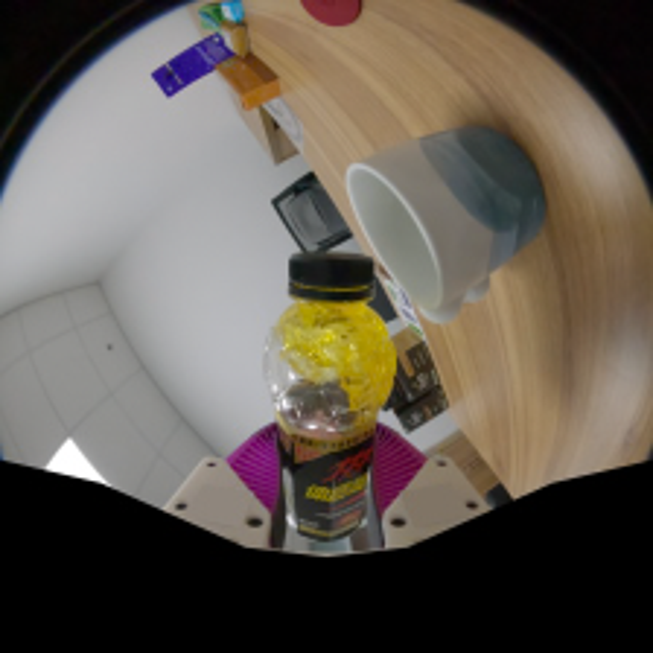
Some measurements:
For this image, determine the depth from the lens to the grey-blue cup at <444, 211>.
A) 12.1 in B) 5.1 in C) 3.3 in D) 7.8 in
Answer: C)
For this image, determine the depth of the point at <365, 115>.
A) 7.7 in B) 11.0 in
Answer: A)
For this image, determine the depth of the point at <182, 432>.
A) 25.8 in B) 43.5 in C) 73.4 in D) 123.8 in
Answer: C)
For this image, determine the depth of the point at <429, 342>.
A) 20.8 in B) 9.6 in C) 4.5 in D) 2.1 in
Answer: A)
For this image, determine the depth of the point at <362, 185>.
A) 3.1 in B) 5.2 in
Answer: B)
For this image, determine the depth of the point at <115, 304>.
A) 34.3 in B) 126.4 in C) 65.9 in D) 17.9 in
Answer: C)
